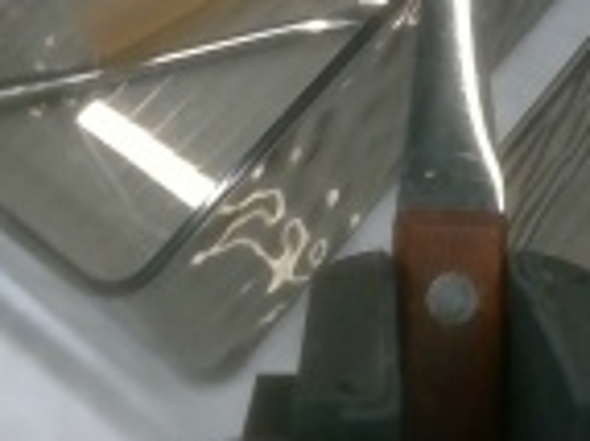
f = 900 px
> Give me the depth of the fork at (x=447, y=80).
Approx. 89 millimeters.
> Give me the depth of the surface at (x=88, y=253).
Approx. 268 millimeters.
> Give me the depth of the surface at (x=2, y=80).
Approx. 299 millimeters.
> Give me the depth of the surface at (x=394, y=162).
Approx. 250 millimeters.
